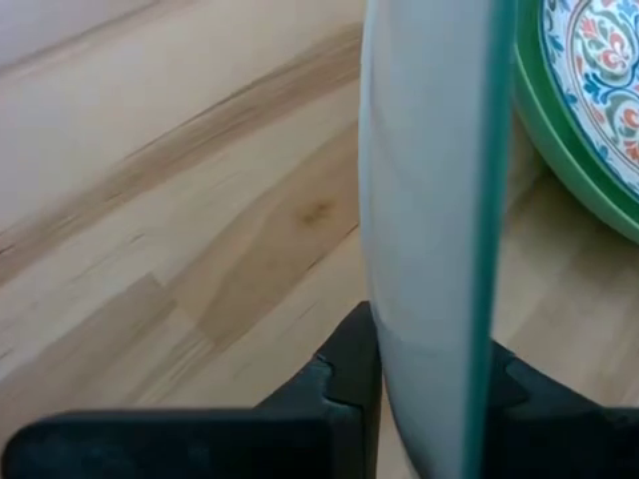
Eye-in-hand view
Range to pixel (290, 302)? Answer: 7.4 inches from the camera.
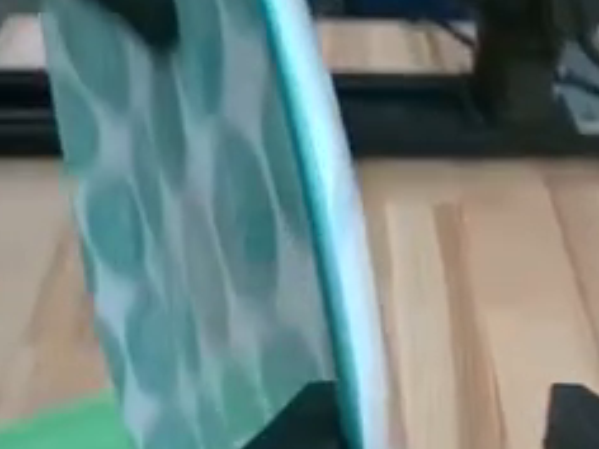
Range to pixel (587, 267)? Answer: 17.0 inches from the camera.
